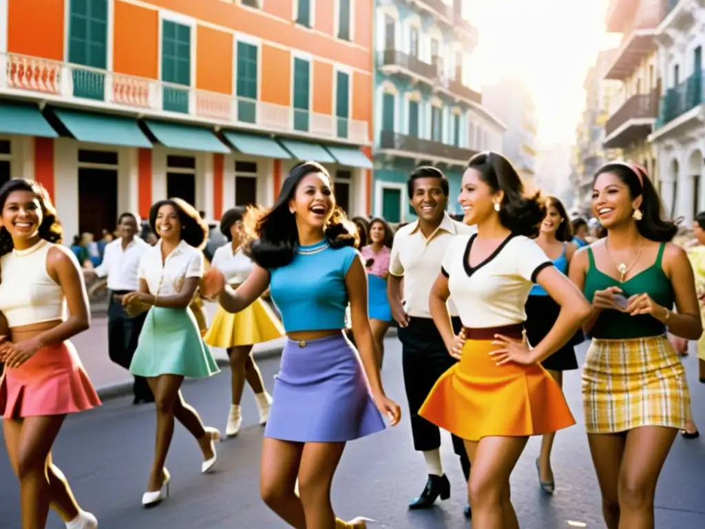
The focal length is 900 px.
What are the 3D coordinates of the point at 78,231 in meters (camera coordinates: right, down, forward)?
(-6.80, -0.83, 22.25)

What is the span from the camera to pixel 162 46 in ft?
78.1

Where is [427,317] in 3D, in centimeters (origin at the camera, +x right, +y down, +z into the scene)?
(48, 33, 567)

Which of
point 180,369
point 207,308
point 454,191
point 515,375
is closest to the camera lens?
point 515,375

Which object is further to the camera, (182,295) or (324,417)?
(182,295)

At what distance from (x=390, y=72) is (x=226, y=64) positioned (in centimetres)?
1095

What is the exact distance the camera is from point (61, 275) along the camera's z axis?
177 inches

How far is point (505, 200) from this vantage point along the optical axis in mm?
3977

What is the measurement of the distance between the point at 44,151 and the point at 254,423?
1478 cm

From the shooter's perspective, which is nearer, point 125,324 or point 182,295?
point 182,295

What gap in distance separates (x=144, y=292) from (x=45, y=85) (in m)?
15.7

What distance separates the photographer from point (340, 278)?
405cm

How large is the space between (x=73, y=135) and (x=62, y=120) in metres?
0.47

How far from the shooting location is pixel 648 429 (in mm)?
3863

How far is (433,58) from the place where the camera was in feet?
137

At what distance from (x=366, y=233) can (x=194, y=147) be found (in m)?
14.9

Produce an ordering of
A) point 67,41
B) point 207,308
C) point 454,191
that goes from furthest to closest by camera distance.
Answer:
point 454,191, point 67,41, point 207,308

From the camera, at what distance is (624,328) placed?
13.2 feet

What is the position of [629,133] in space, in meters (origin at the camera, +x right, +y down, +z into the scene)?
(11.59, -5.49, 37.47)

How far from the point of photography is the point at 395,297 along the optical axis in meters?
6.06

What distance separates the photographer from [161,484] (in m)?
5.74

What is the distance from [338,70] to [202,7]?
25.5 ft
